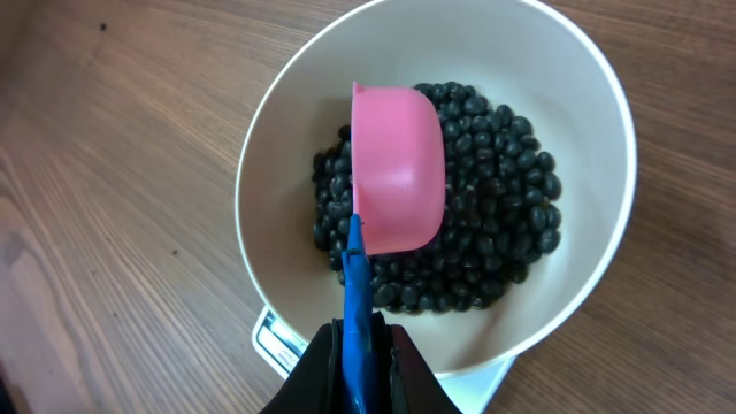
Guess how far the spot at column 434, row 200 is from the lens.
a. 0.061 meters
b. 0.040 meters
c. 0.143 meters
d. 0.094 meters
c
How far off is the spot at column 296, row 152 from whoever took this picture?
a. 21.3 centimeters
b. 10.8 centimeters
a
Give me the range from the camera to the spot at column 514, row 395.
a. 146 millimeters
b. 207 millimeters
b
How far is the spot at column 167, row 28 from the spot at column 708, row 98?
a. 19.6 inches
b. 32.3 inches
a
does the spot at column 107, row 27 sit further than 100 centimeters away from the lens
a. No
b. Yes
a
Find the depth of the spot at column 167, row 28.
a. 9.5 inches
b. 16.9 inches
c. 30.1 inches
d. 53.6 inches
b
